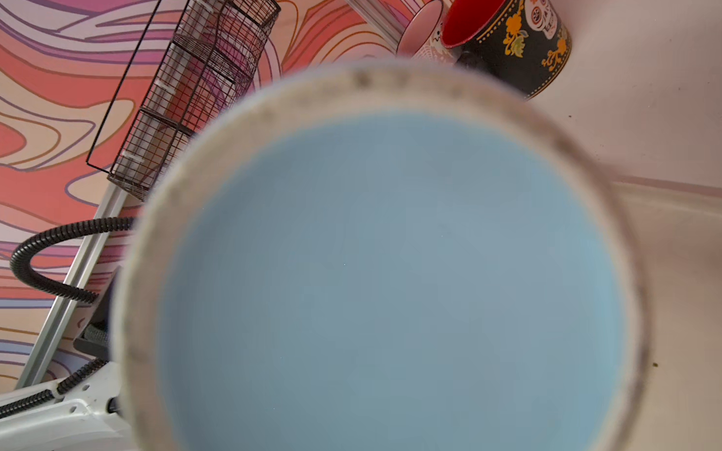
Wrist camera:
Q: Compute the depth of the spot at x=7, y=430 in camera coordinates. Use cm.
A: 29.9
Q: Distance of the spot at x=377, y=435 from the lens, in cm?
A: 7.8
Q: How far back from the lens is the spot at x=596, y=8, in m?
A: 0.370
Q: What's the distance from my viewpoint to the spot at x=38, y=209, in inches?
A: 22.3
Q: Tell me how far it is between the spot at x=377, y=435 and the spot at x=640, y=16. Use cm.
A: 44.1
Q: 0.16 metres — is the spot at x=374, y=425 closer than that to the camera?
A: yes
